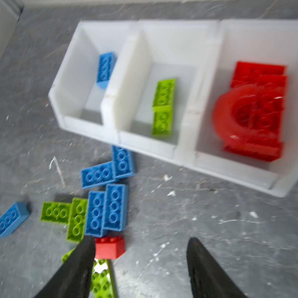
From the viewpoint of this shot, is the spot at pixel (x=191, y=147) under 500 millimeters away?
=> yes
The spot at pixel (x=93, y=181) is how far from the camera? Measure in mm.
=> 289 millimeters.
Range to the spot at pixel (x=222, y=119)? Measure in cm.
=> It's about 23.1 centimeters away.
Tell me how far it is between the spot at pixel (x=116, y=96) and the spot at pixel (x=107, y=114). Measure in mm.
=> Approximately 28 millimeters.
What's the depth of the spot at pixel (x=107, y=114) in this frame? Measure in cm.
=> 24.4 centimeters or so.
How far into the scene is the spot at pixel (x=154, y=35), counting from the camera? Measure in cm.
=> Approximately 26.3 centimeters.
